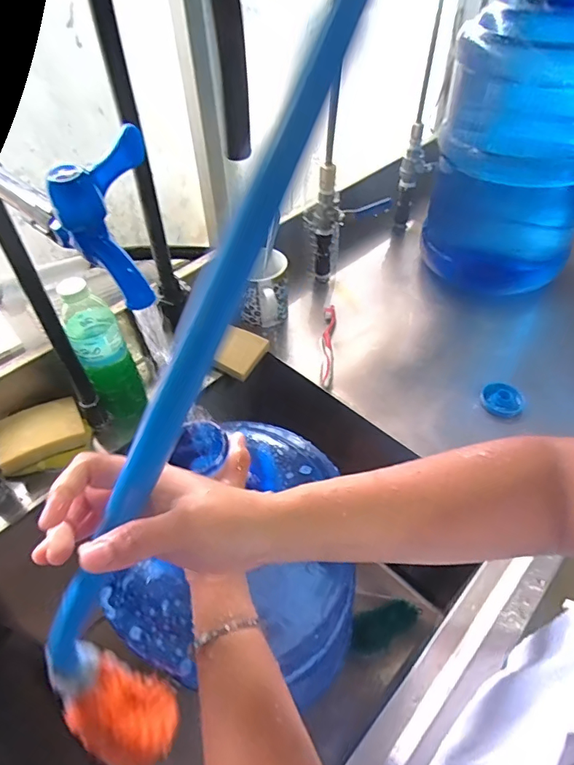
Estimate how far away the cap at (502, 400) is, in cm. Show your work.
Endpoints: (480, 401), (524, 401)
True span ≈ 6.2 cm
Apparent span = 524 - 480 = 44 px
Focal length ≈ 460 px
Distance from the camera = focal length × true span / apparent span = 460 × 6.2 / 44 = 64.8 cm
